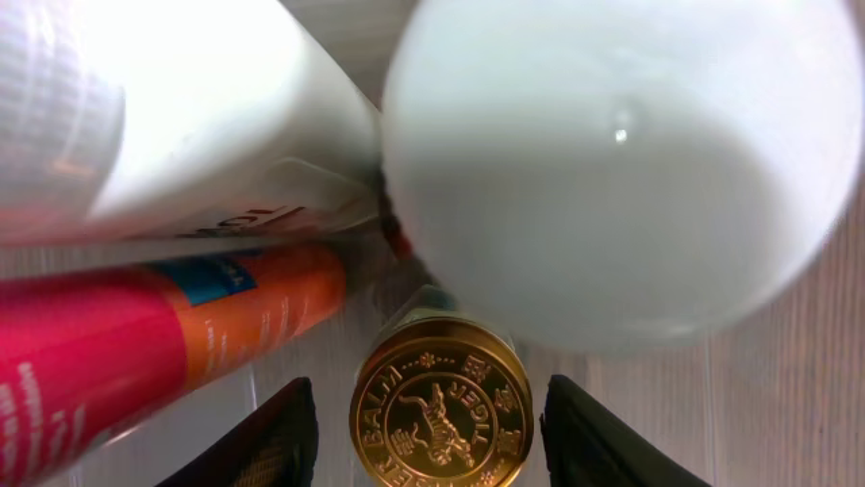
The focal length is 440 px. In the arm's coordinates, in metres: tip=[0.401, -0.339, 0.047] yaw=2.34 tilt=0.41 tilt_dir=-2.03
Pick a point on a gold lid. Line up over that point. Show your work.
Gold lid: at (442, 417)
Where the gripper would land: (429, 400)
Gap right in the image ≈ 0.004 m
Gap up in the image ≈ -0.002 m
Image right, in the arm's axes = (cos(yaw), sin(yaw)) = (cos(2.34), sin(2.34)) = (-0.696, 0.718)
Image up, in the arm's axes = (-sin(yaw), cos(yaw)) = (-0.718, -0.696)
Move = gap right × image right + gap up × image up = 0.004 × (-0.696, 0.718) + (-0.002) × (-0.718, -0.696) = (-0.001, 0.004) m
Target = tip + move = (0.401, -0.339) + (-0.001, 0.004) = (0.400, -0.335) m
Distance to move = √((-0.001)² + 0.004²) = 0.004 m
Lined up before moving (within 0.02 m)? 0.004 < 0.02, so yes
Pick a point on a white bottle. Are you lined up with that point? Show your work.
White bottle: at (191, 122)
Where the gripper would land: (429, 400)
Gap right in the image ≈ -0.020 m
Gap up in the image ≈ 0.050 m
Image right, in the arm's axes = (cos(yaw), sin(yaw)) = (cos(2.34), sin(2.34)) = (-0.696, 0.718)
Image up, in the arm's axes = (-sin(yaw), cos(yaw)) = (-0.718, -0.696)
Move = gap right × image right + gap up × image up = -0.020 × (-0.696, 0.718) + 0.050 × (-0.718, -0.696) = (-0.022, -0.049) m
Target = tip + move = (0.401, -0.339) + (-0.022, -0.049) = (0.379, -0.388) m
Distance to move = √((-0.022)² + (-0.049)²) = 0.054 m
Lined up (within 0.02 m)? 0.054 ≥ 0.02, so no
